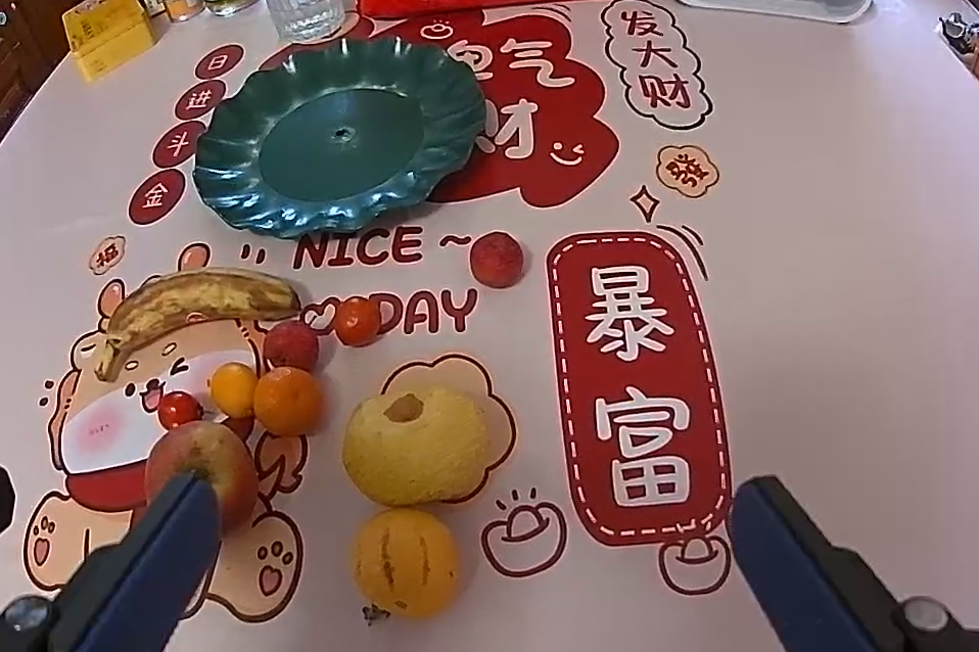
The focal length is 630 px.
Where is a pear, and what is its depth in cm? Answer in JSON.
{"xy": [416, 447], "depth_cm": 28.3}
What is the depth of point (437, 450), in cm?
28.3
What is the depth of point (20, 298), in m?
0.437
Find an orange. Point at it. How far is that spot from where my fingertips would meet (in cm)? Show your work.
Where the fingertips would meet: pixel (480, 471), depth ≈ 12.9 cm
Orange: pixel (288, 403), depth ≈ 33.3 cm
Ahead = object depth - fingertip depth = 33.3 - 12.9 = 20.4 cm
Right of the fingertips ≈ -10.4 cm
Down from the fingertips ≈ 2.1 cm
Straight-line distance = √(ahead² + right² + down²) = √(20.4² + (-10.4)² + 2.1²) = 23.0 cm
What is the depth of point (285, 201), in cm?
45.5
